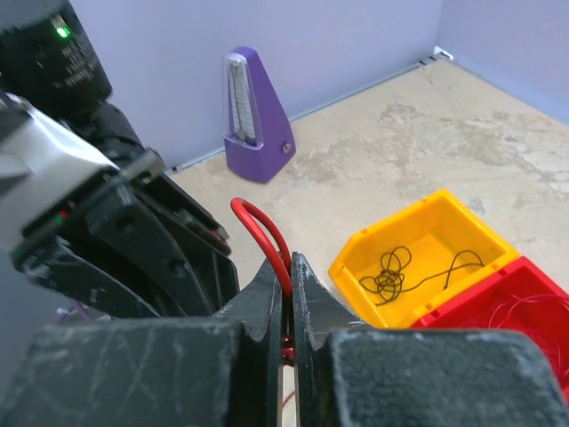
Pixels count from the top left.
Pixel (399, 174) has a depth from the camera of 57.6 cm.
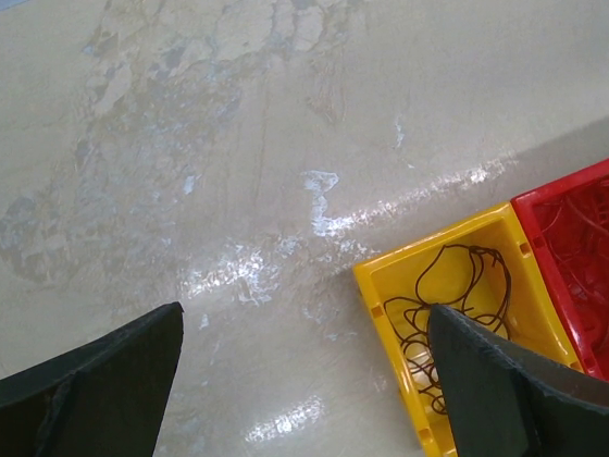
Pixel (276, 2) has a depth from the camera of 38.2 cm.
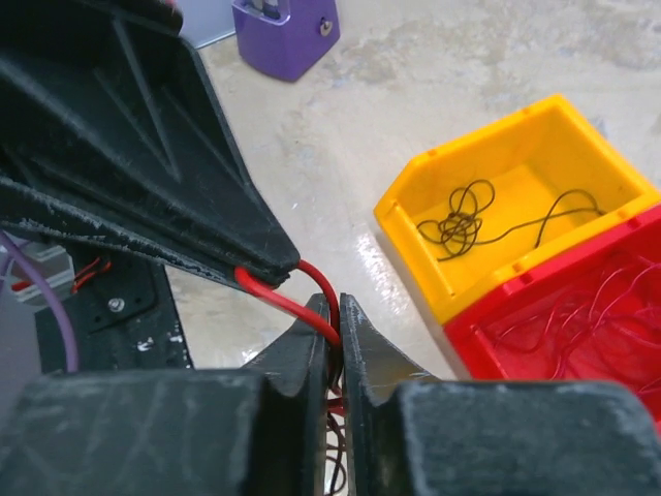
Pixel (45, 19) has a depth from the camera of 9.3 cm.
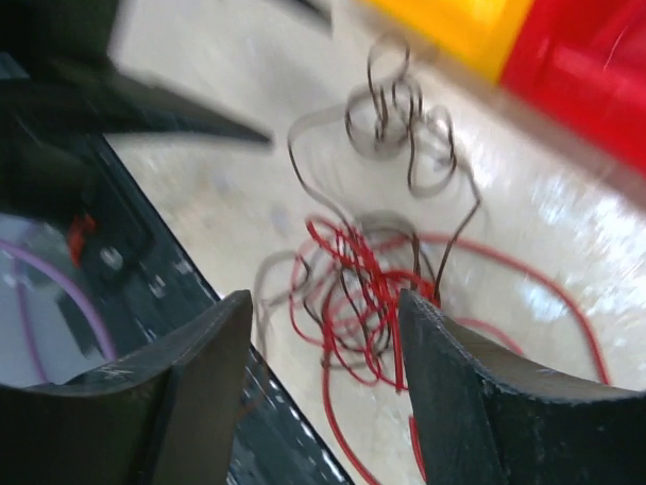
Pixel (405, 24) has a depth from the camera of 22.6 cm.
